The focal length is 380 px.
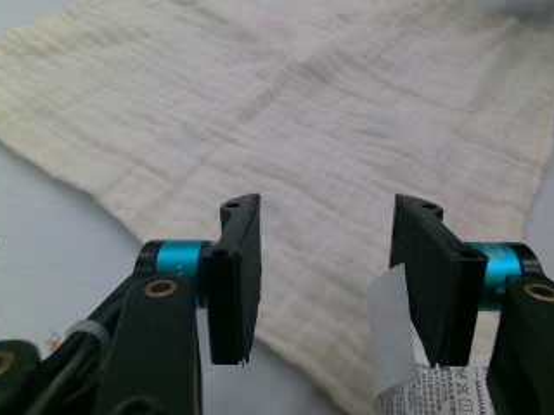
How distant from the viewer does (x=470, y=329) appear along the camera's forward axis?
7.0 cm

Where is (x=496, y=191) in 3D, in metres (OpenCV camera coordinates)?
(0.105, -0.008, 0.176)

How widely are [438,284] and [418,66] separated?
20.9 cm

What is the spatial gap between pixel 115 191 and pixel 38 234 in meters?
0.033

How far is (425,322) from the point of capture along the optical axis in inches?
3.10

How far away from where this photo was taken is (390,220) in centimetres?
16.1

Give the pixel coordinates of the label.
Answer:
(395,344)

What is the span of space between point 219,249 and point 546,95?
0.250m

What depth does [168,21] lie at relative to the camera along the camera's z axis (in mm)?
253

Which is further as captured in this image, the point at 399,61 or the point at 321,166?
the point at 399,61

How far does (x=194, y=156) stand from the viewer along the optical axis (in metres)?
0.179

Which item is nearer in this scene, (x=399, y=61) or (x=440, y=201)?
(x=440, y=201)

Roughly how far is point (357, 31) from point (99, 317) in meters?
0.259

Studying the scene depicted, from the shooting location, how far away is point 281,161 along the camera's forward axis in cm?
18.0

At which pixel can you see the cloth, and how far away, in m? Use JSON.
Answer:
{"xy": [296, 121], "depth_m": 0.199}

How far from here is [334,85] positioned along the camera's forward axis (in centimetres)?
22.3

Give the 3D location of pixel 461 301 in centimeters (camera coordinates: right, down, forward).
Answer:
(3.4, 1.7, 6.8)

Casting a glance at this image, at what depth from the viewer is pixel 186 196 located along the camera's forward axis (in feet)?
0.537

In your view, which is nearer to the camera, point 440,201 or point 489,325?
point 489,325
